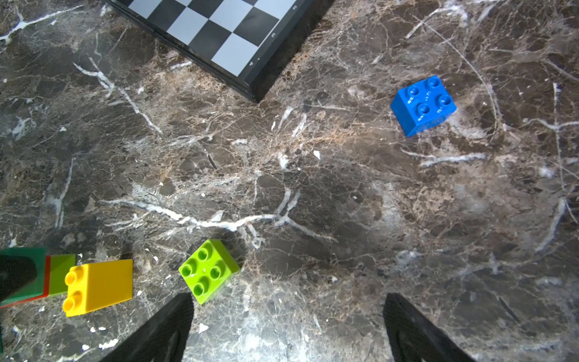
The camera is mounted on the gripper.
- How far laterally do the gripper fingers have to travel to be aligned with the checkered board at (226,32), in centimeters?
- 5.8 cm left.
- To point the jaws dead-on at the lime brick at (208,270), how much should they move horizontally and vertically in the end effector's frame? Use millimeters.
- 60 mm left; 35 mm down.
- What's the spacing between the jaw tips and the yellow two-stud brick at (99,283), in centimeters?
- 15.6 cm.
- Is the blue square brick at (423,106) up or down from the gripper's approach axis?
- Up.
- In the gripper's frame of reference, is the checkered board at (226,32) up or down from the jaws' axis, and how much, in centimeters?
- 12.2 cm up.
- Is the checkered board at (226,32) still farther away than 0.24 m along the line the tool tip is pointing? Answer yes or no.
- No.
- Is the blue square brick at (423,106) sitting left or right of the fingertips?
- Right.
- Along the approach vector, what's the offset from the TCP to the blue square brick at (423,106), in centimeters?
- 10.3 cm.
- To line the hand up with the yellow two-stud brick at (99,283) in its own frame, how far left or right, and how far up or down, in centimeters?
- 14.3 cm left; 4.4 cm down.
